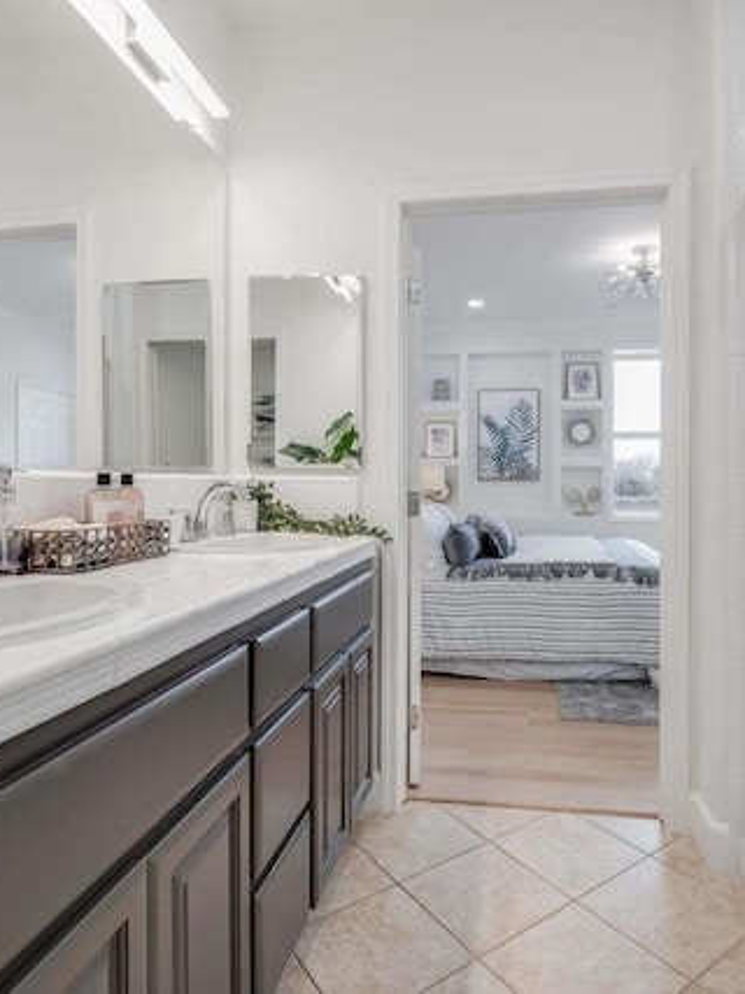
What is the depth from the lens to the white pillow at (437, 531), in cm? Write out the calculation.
Edge pixels: (438, 503), (429, 569)
Physical size across the view ~ 37.1 cm
Apparent size = sqrt((438 - 429)**2 + (569 - 503)**2) = 67 px
Focal length ~ 650 px
Depth = focal length * physical size / apparent size = 650 * 37.1 / 67 = 359.9 cm
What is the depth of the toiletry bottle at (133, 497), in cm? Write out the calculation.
Edge pixels: (123, 472), (141, 521)
Physical size across the view ~ 12.6 cm
Apparent size = sqrt((141 - 123)**2 + (521 - 472)**2) = 52 px
Depth = focal length * physical size / apparent size = 650 * 12.6 / 52 = 157.5 cm
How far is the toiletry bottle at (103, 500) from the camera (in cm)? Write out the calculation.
Edge pixels: (103, 471), (103, 524)
Physical size across the view ~ 12.4 cm
Apparent size = 524 - 471 = 53 px
Depth = focal length * physical size / apparent size = 650 * 12.4 / 53 = 152.1 cm
